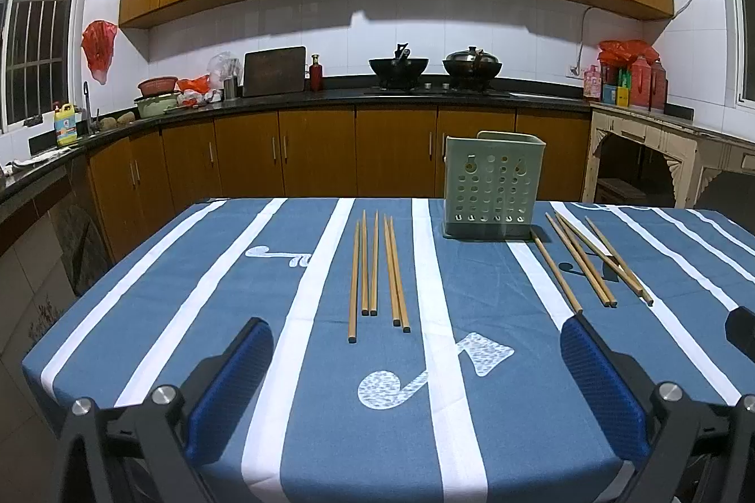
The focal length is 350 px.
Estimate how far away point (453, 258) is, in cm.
43.0
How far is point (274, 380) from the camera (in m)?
0.239
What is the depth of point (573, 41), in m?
1.874
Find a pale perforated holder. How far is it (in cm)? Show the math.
Location: (490, 171)
Edge pixels: (445, 184), (537, 187)
Size in the image = sqrt((537 - 445)^2 + (187 - 184)^2) = 92 px
True size: about 12.8 cm
Distance from the camera = focal length * true size / size in the image = 350 * 12.8 / 92 = 48.7 cm
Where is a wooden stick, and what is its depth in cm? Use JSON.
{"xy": [556, 273], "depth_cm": 39.2}
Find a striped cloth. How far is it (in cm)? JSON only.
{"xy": [453, 423], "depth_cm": 21.4}
